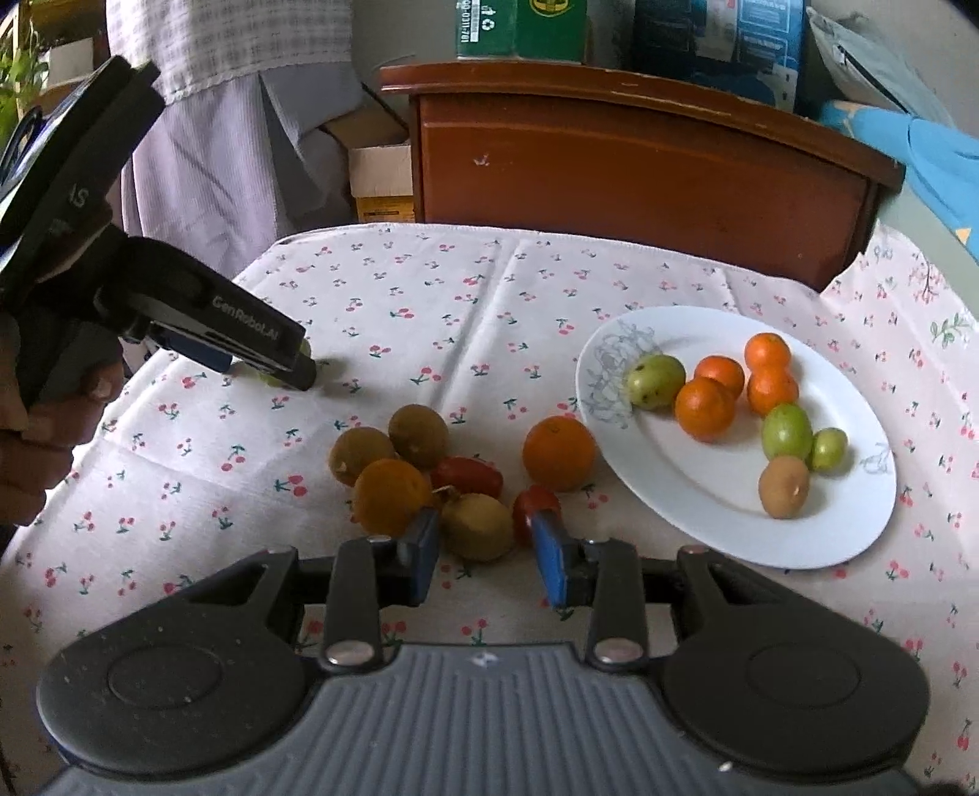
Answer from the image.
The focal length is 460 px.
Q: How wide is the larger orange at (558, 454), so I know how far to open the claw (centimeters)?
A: 3
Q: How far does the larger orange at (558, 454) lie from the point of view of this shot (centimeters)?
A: 19
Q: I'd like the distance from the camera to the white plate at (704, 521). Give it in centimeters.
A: 17
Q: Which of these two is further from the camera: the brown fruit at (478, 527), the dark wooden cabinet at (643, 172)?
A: dark wooden cabinet
